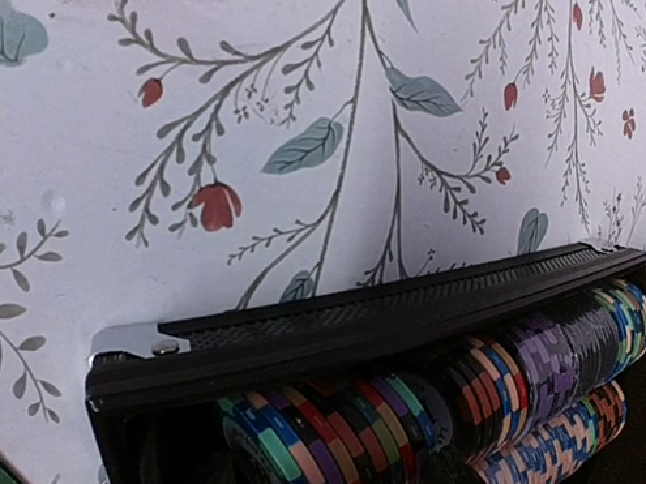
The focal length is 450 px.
For this image, determine the depth of the spot at pixel (39, 342). roughly 8.8 centimetres
What's the depth to the spot at pixel (401, 75)? roughly 11.6 centimetres
In this photo, does the spot at pixel (559, 412) lie less than 20 centimetres from the point the shot was taken from? yes
Of the spot at pixel (470, 110) and the spot at pixel (399, 345), which is a longer way from the camera? the spot at pixel (470, 110)
How far does the camera sit from the spot at pixel (215, 5)? roughly 9.0 centimetres
